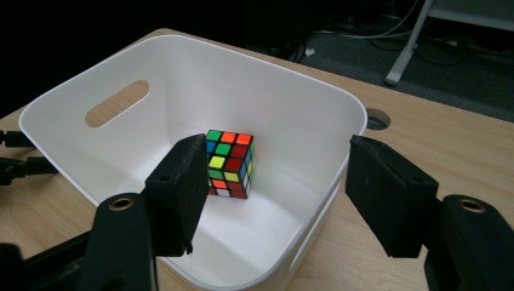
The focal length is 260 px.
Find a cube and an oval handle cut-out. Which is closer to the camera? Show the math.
Cube: pixel (230, 148), depth ≈ 29.5 cm
Oval handle cut-out: pixel (132, 93), depth ≈ 47.5 cm
Depths: 29.5 < 47.5
Closer: cube
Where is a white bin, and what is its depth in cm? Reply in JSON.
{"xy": [220, 90], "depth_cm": 31.8}
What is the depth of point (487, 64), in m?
1.559
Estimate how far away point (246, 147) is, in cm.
29.5
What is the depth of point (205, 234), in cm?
29.3
